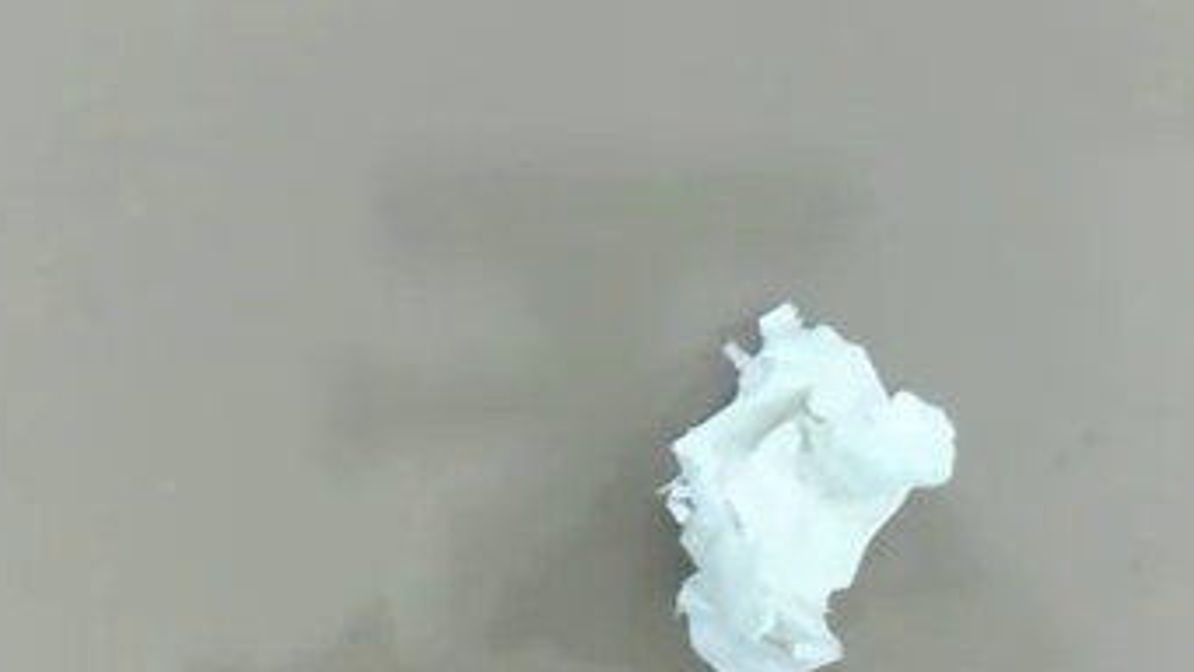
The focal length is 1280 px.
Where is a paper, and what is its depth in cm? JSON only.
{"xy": [807, 463], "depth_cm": 20.9}
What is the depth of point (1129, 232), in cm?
22.5
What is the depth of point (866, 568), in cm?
22.6
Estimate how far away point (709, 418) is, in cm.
22.2
